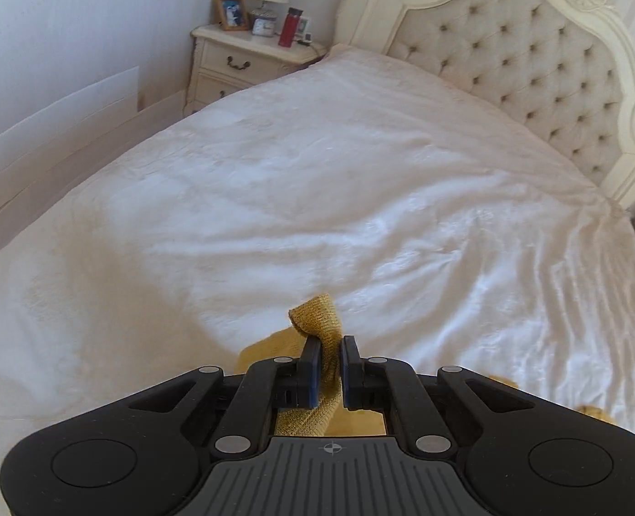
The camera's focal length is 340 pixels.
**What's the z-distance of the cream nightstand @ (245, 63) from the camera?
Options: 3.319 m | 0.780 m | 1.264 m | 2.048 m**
1.264 m

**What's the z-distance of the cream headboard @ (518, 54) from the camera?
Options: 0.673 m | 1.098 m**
1.098 m

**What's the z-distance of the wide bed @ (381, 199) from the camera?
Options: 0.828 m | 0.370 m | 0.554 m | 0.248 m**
0.554 m

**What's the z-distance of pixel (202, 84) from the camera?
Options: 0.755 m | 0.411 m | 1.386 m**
1.386 m

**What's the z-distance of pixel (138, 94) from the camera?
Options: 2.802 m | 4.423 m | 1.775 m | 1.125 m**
1.125 m

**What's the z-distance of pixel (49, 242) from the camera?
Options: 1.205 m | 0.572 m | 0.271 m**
0.271 m

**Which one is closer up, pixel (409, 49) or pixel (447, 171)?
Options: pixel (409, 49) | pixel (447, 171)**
pixel (447, 171)

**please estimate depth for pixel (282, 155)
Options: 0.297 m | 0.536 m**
0.536 m

